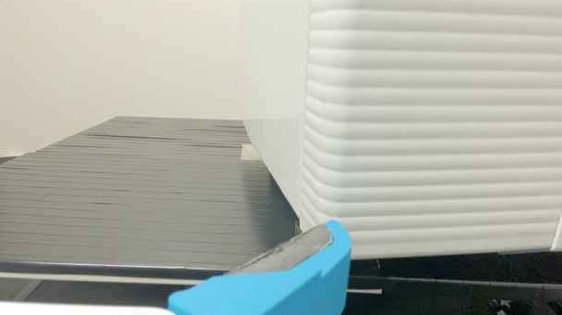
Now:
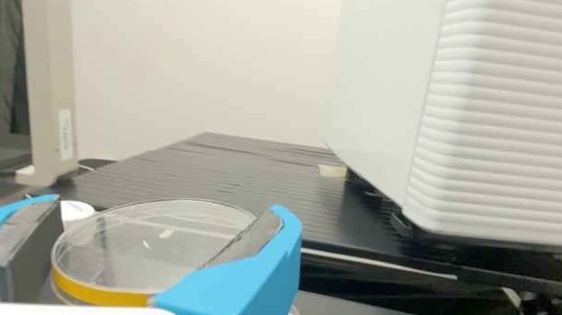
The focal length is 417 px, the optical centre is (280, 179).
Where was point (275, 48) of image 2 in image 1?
[182, 12]
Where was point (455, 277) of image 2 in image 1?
[381, 291]
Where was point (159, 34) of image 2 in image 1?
[43, 9]
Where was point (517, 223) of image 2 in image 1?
[439, 237]
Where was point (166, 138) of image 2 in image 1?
[74, 129]
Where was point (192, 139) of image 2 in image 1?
[96, 130]
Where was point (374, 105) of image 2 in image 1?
[269, 84]
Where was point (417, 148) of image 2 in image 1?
[306, 152]
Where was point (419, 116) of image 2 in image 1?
[304, 108]
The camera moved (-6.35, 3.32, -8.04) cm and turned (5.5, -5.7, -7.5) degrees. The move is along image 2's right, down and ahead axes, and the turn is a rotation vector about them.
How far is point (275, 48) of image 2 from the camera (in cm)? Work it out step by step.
Match in image 1: (182, 12)
Lens distortion: small
With the camera's turn undone = (182, 12) rotated by (-5.5, 5.7, 7.5) degrees = (246, 51)
Disparity in x = 246 - 275 = -29 px
Pixels from centre = 246 - 280 = -34 px
Depth = (focal length × move right - pixels from centre × move ahead) / disparity = (417 × (-6.35) - (-34) × (-8.04)) / (-29) = (-2647.95 - 273.36) / (-29) = -2921.31 / (-29) = 100.7 cm
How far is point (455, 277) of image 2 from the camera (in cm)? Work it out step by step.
Match in image 1: (381, 291)
Lens distortion: small
With the camera's turn undone = (381, 291) rotated by (-5.5, 5.7, 7.5) degrees = (411, 355)
Disparity in y = 355 - 277 = 78 px
Pixels from centre = 355 - 179 = 176 px
Depth = (focal length × move down - pixels from centre × move ahead) / disparity = (417 × 3.32 - 176 × (-8.04)) / 78 = (1384.44 - (-1415.04)) / 78 = 2799.48 / 78 = 35.9 cm
